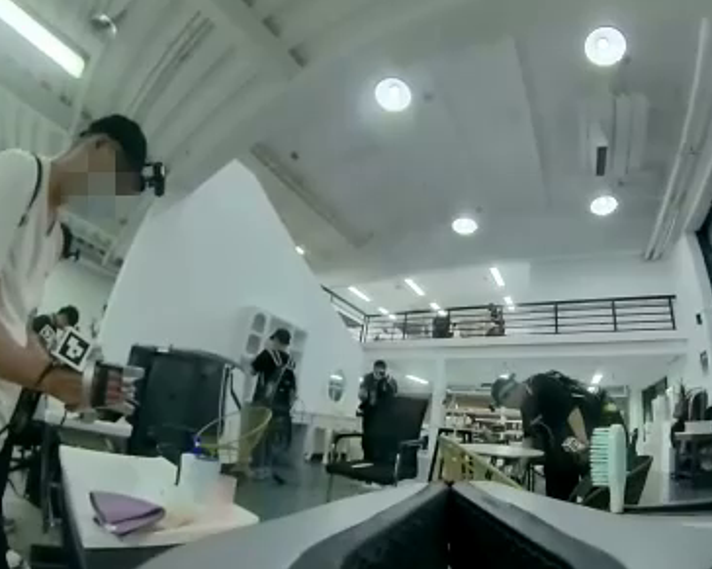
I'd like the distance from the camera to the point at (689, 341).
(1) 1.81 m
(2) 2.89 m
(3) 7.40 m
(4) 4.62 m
2
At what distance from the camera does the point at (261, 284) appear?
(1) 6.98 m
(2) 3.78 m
2
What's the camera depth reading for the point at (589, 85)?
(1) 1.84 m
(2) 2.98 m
2
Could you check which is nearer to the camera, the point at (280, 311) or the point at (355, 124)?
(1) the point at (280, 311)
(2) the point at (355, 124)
1
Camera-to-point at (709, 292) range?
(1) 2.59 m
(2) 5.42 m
1
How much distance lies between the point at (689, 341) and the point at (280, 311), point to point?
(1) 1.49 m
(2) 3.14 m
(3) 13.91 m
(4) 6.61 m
4
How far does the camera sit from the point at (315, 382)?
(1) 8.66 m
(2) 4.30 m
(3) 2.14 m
2
